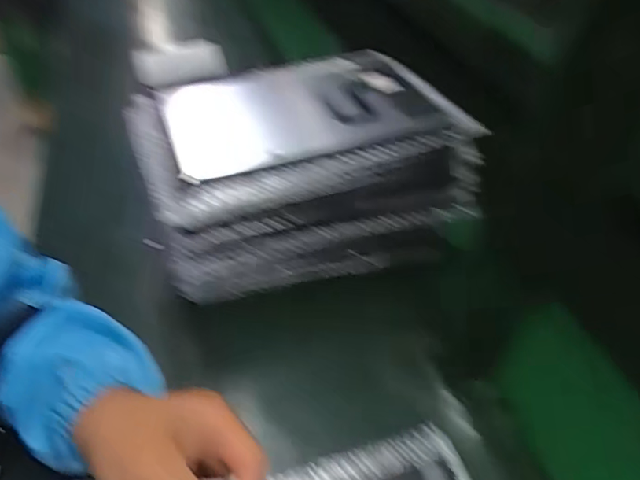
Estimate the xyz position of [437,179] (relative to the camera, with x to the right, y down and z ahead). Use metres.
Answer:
(0.108, -0.056, 0.469)

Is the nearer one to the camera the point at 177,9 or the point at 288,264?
the point at 288,264

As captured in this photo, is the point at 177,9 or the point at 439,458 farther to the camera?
the point at 177,9

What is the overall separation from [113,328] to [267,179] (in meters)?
0.162

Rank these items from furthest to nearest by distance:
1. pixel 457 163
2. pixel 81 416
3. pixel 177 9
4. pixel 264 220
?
pixel 177 9 > pixel 457 163 > pixel 264 220 > pixel 81 416

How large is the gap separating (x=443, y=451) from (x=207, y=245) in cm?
24.4

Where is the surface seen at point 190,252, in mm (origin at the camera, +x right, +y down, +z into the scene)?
(-110, 10, 433)

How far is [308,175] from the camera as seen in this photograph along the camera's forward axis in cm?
41.3

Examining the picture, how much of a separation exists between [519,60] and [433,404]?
946 mm

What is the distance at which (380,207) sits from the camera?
46.4 centimetres

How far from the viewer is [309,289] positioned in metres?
0.496

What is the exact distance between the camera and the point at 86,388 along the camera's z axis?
0.322 m

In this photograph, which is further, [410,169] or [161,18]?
[161,18]

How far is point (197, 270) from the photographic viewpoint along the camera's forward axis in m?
0.448

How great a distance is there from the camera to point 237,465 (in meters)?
0.278

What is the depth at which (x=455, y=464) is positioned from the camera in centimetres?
37.6

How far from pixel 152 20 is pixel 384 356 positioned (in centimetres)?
172.7

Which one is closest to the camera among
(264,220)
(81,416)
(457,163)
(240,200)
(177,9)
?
(81,416)

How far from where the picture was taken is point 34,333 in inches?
13.51

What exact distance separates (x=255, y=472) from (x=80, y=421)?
0.115m

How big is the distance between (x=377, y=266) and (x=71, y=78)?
0.599 meters

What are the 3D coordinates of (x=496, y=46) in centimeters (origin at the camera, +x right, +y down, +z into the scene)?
(37.3, -40.9, 107.7)

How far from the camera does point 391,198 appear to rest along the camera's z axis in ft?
1.520
